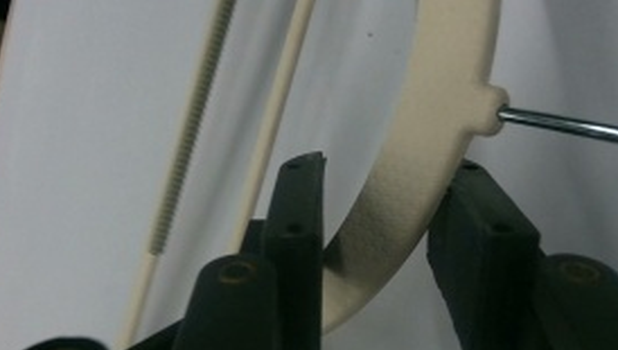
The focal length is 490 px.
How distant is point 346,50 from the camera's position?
0.566 feet

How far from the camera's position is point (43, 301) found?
28.7cm

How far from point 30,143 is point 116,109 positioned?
11.8 centimetres

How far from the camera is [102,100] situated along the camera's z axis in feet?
0.967

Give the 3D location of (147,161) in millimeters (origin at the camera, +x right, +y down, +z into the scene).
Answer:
(-79, -7, 246)

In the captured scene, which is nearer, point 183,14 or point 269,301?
point 269,301

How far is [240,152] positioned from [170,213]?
4.7 centimetres

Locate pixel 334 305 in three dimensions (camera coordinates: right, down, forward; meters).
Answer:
(0.005, 0.025, 0.093)

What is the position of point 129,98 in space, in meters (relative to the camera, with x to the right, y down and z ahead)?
(-0.098, -0.042, 0.273)

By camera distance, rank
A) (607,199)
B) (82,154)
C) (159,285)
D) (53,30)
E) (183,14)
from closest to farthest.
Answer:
(607,199)
(159,285)
(183,14)
(82,154)
(53,30)

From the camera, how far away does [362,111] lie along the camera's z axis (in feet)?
0.527

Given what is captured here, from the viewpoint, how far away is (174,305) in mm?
206

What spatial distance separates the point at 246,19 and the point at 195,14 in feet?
0.145

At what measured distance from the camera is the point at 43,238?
30.6 cm

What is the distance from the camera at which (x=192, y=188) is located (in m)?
0.216

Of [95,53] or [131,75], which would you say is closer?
[131,75]

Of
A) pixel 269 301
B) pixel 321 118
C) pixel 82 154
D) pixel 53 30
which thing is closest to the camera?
pixel 269 301

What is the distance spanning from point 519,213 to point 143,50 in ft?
0.808

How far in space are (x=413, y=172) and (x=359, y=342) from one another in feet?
0.259

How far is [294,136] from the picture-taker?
18.1 centimetres

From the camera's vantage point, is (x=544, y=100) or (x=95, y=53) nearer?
(x=544, y=100)

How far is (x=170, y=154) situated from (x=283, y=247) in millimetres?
169

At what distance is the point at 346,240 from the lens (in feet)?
0.299
